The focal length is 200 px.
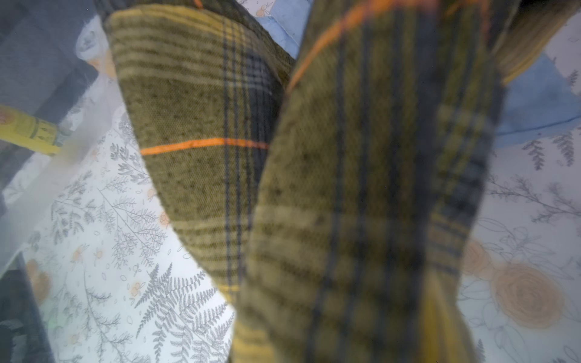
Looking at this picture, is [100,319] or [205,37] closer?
[205,37]

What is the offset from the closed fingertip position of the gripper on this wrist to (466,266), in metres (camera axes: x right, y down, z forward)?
(0.136, 0.011, 0.065)

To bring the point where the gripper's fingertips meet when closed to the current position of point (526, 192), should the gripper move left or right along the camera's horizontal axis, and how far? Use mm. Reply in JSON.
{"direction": "right", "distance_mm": 186}

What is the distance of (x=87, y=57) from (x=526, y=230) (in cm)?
51.9

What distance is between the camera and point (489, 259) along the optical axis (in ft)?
0.517

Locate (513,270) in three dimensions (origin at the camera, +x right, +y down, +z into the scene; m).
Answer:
(0.166, 0.062, 0.152)

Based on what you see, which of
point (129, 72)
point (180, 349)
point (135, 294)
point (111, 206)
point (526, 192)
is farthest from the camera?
point (111, 206)

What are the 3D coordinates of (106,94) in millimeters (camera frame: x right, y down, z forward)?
(-318, -141, 347)

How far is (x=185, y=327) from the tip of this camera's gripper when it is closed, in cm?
17.9

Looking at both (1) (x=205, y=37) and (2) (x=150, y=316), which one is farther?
(2) (x=150, y=316)

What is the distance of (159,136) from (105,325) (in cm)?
29.3

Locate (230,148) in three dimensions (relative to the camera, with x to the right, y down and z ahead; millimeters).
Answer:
(-20, -11, 67)

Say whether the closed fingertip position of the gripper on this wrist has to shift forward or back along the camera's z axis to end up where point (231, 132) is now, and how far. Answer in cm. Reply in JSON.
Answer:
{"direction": "back", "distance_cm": 2.8}

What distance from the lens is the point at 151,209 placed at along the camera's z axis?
0.847ft

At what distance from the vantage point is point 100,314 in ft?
0.784

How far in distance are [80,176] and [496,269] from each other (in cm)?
51.2

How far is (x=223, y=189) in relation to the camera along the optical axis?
66 millimetres

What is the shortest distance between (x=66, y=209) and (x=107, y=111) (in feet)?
0.505

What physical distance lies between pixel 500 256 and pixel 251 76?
0.699ft

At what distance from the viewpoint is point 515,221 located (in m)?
0.159

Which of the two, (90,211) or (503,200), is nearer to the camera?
(503,200)

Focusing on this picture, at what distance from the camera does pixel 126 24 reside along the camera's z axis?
0.063 meters

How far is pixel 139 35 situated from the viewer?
63 mm

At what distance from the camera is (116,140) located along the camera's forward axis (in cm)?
31.0

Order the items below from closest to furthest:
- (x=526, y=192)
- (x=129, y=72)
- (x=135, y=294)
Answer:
(x=129, y=72) < (x=526, y=192) < (x=135, y=294)

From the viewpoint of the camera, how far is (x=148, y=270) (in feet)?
0.777

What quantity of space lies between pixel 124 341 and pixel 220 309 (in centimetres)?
12.1
